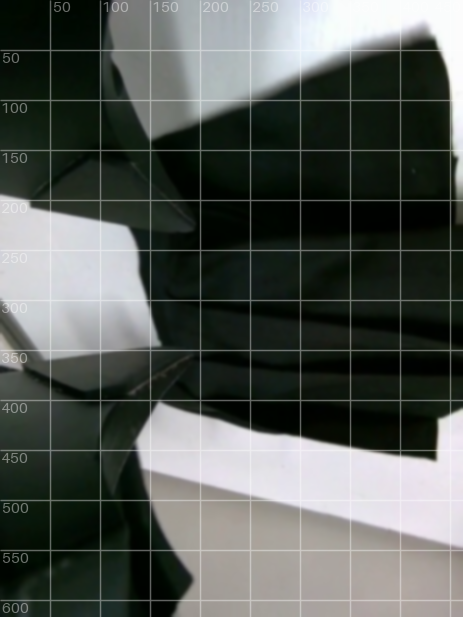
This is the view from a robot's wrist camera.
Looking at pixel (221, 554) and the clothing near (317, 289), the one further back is pixel (221, 554).
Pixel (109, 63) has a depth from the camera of 6.9cm.
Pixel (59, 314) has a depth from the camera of 35.9cm.
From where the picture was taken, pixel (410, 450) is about 26.9cm away.
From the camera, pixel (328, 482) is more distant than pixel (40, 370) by 41.6cm.
